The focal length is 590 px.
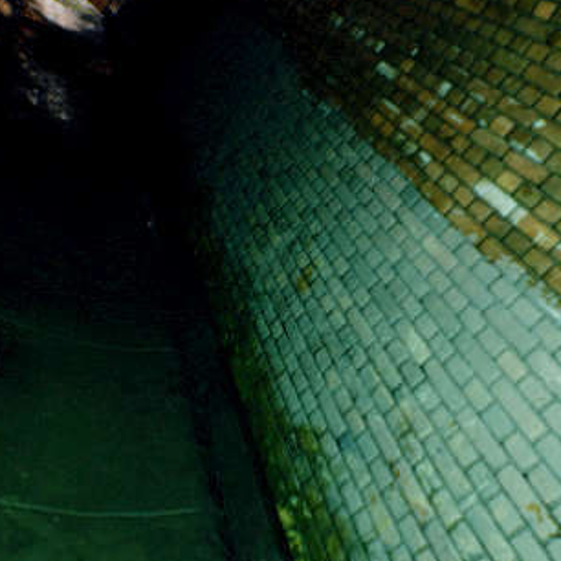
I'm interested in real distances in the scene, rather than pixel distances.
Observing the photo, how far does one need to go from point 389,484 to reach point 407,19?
313 cm

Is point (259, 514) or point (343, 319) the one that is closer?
point (259, 514)

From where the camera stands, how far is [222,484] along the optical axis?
3088 millimetres

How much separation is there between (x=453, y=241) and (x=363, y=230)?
658 mm

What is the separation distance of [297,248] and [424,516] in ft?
6.48

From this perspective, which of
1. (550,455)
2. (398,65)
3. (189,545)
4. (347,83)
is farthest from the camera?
(347,83)

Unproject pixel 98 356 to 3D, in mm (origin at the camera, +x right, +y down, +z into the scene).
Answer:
(-1125, 483, 3613)

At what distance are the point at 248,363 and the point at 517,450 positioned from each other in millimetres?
1811

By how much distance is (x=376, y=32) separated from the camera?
14.3ft

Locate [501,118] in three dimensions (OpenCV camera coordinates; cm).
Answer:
(114, -82, 308)

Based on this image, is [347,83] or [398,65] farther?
[347,83]

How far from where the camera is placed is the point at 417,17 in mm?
4044

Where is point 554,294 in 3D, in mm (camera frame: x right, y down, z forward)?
(1130, 65, 2409)

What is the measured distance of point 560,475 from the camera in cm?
205

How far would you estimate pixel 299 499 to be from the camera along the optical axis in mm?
2818

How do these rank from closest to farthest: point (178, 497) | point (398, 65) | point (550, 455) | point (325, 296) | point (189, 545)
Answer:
point (550, 455) → point (189, 545) → point (178, 497) → point (325, 296) → point (398, 65)

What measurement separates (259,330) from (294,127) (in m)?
1.79

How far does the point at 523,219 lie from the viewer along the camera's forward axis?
2.69m

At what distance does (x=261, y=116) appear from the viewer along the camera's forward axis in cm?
516

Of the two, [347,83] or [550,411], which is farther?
[347,83]

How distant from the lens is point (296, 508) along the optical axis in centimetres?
281

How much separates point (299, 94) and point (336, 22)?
66cm

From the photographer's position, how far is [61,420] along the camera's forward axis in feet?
9.98
